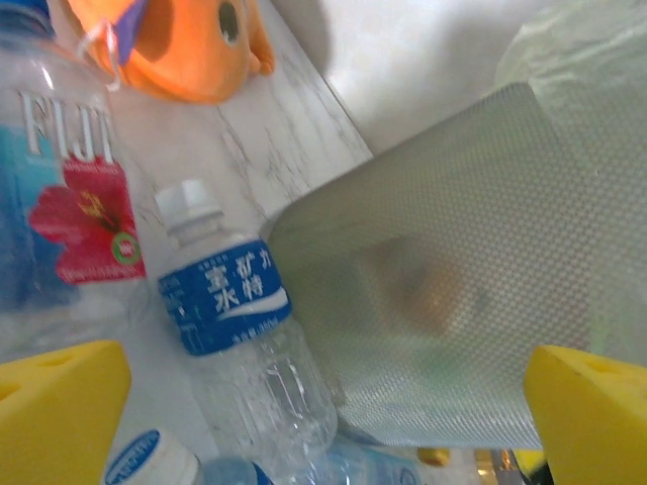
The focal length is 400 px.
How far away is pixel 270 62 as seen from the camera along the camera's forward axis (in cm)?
36.2

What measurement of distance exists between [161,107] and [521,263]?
242mm

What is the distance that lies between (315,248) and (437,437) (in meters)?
0.136

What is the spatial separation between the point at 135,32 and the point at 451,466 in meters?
0.531

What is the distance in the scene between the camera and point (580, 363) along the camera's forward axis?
80 mm

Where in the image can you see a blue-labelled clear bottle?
(227, 303)

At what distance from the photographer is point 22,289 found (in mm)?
133

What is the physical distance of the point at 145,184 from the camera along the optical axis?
240 mm

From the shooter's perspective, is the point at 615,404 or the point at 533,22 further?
the point at 533,22

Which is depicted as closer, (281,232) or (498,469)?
(281,232)

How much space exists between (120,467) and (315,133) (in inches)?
14.55

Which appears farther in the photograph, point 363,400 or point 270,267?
point 363,400

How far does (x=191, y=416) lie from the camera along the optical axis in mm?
218

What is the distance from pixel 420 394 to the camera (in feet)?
0.717

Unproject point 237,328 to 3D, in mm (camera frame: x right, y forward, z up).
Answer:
(-42, 195, -43)

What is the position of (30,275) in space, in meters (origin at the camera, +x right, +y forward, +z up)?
(-0.099, 0.133, -0.012)

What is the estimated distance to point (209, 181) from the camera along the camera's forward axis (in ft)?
0.942

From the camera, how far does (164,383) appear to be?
21.1cm
